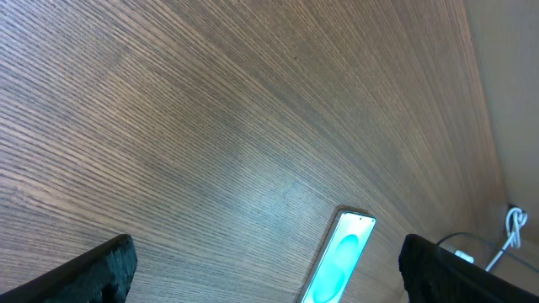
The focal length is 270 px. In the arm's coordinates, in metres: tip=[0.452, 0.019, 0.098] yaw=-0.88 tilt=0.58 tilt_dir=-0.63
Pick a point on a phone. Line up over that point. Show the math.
Phone: at (352, 226)
Where the gripper would land: (179, 157)
Error right in the picture ≈ 0.181 m
Error up in the picture ≈ -0.113 m
Picture right, in the arm's axes = (cos(yaw), sin(yaw)) = (cos(-0.88), sin(-0.88)) = (0.637, -0.771)
Picture up, in the arm's axes = (-sin(yaw), cos(yaw)) = (0.771, 0.637)
Move = error right × picture right + error up × picture up = 0.181 × (0.637, -0.771) + (-0.113) × (0.771, 0.637) = (0.028, -0.212) m
New position = tip + move = (0.452, 0.019) + (0.028, -0.212) = (0.480, -0.193) m
Distance to move = √(0.028² + (-0.212)²) = 0.214 m
Lined up before the move (within 0.02 m)? 0.214 ≥ 0.02, so no
